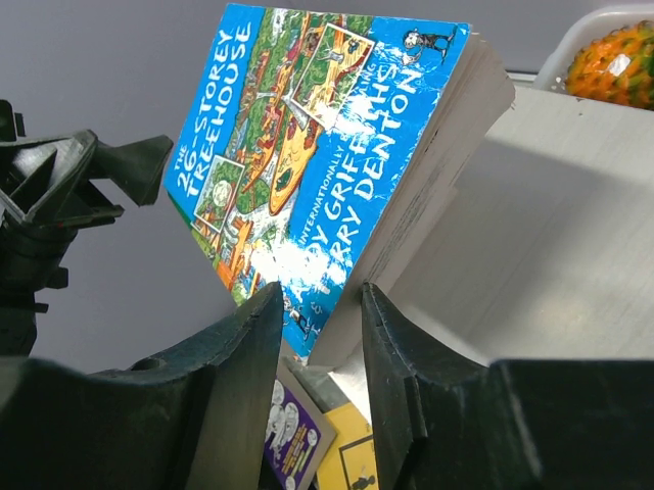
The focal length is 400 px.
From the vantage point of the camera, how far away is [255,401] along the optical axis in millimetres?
104

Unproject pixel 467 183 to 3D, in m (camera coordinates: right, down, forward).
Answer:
(0.075, -0.034, 0.226)

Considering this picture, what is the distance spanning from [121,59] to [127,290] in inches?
16.28

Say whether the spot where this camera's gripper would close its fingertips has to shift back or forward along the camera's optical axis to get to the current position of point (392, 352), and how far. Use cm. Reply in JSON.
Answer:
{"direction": "back", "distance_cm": 6.6}

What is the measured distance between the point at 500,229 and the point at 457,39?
10.8cm

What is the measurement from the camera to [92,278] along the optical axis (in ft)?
2.37

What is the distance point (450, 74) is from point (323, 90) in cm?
6.0

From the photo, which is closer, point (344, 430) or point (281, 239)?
point (281, 239)

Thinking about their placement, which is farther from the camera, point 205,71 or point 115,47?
point 115,47

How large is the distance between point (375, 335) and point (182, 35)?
72.6cm

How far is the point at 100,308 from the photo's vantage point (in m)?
0.75

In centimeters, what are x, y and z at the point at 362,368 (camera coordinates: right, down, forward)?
(1.5, 7.0, 22.6)

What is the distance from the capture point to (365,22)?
15.6cm

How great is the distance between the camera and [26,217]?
29.7 centimetres

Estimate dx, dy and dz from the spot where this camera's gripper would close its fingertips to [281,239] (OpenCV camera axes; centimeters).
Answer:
(-1.7, -2.0, 2.1)

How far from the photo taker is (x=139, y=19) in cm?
62.1

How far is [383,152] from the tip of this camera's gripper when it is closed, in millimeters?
55

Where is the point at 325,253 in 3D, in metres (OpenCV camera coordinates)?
(-0.004, 0.004, 0.150)

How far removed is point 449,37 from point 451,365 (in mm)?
103

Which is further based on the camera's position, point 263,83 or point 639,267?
point 263,83

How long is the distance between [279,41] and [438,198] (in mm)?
116

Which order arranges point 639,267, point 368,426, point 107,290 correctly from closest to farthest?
point 639,267
point 368,426
point 107,290

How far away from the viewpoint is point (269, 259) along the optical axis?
0.572 ft

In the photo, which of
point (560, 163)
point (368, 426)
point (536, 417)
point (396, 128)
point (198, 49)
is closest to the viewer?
point (536, 417)

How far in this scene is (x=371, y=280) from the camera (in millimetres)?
152

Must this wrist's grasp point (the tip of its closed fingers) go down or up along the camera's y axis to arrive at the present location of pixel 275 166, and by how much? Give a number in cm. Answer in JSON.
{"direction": "up", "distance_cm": 5.3}

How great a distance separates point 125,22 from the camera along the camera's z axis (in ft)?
2.00
